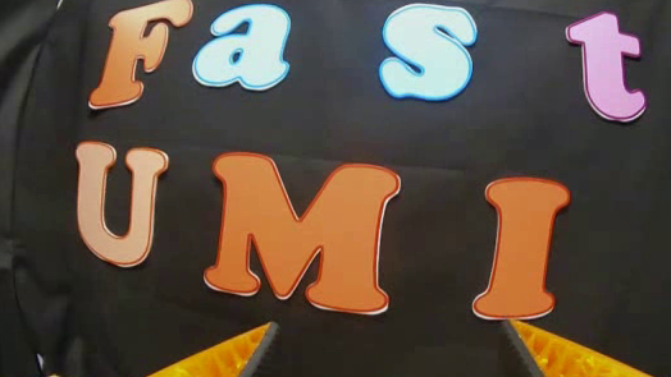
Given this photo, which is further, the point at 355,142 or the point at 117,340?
the point at 117,340

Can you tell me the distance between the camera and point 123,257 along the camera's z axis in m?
0.877

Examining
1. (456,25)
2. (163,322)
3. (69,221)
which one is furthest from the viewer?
(69,221)

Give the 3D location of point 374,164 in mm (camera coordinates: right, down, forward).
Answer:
(69, -49, 744)

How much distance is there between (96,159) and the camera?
2.989ft

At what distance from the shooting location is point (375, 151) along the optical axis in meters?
0.745

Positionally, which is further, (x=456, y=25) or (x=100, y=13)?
(x=100, y=13)

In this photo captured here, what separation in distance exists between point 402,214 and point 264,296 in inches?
12.61

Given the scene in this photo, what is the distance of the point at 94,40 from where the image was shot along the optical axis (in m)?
0.957

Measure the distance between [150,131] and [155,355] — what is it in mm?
591

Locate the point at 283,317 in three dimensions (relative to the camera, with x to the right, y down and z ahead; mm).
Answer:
(-105, 283, 767)

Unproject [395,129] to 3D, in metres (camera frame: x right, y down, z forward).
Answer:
(0.106, -0.121, 0.741)

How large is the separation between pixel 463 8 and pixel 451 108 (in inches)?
9.86

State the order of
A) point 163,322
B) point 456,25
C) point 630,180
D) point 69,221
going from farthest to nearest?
point 69,221
point 163,322
point 456,25
point 630,180

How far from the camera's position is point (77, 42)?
976 millimetres

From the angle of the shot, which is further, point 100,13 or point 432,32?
point 100,13

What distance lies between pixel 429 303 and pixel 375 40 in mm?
578

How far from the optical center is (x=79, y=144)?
94.0 cm

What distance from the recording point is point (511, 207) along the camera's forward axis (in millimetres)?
690

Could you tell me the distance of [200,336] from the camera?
0.817 m

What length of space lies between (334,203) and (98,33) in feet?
2.810

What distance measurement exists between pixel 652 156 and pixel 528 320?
0.438m

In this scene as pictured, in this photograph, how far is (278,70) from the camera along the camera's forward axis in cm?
80.4
